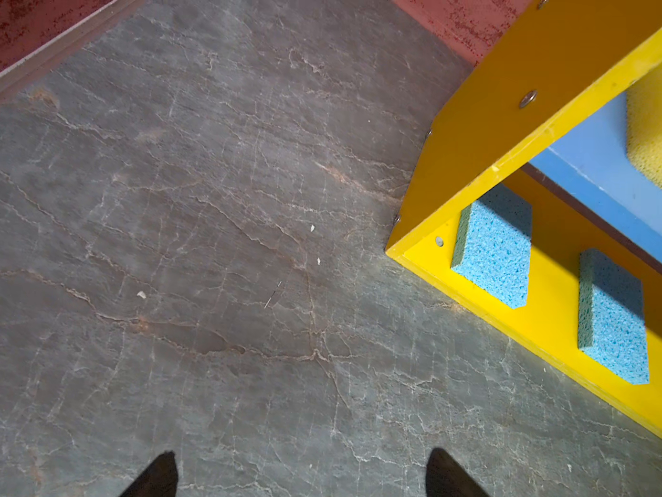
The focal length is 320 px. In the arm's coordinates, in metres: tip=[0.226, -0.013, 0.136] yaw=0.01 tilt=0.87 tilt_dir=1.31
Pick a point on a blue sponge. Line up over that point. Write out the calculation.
Blue sponge: pixel (491, 261)
Where the gripper would land: (236, 441)
Offset right in the picture ≈ 0.225 m
Offset up in the picture ≈ 0.140 m
Picture right, in the arm's axes = (cos(yaw), sin(yaw)) = (cos(0.01), sin(0.01)) = (1.000, 0.010)
Picture up, in the arm's axes = (-sin(yaw), cos(yaw)) = (-0.010, 1.000)
Move = offset right × picture right + offset up × picture up = 0.225 × (1.000, 0.010) + 0.140 × (-0.010, 1.000) = (0.224, 0.142) m
Target = tip + move = (0.226, -0.013) + (0.224, 0.142) = (0.450, 0.129) m
Length of the move = √(0.224² + 0.142²) = 0.265 m
Lined up to begin with (within 0.02 m)? 0.265 ≥ 0.02, so no
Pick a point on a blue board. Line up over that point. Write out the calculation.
Blue board: pixel (593, 170)
Where the gripper would land: (236, 441)
Offset right in the picture ≈ 0.169 m
Offset up in the picture ≈ 0.132 m
Picture right, in the arm's axes = (cos(yaw), sin(yaw)) = (cos(0.01), sin(0.01)) = (1.000, 0.010)
Picture up, in the arm's axes = (-sin(yaw), cos(yaw)) = (-0.010, 1.000)
Move = offset right × picture right + offset up × picture up = 0.169 × (1.000, 0.010) + 0.132 × (-0.010, 1.000) = (0.168, 0.134) m
Target = tip + move = (0.226, -0.013) + (0.168, 0.134) = (0.394, 0.121) m
Length of the move = √(0.168² + 0.134²) = 0.215 m
Lined up to begin with (within 0.02 m)? 0.215 ≥ 0.02, so no
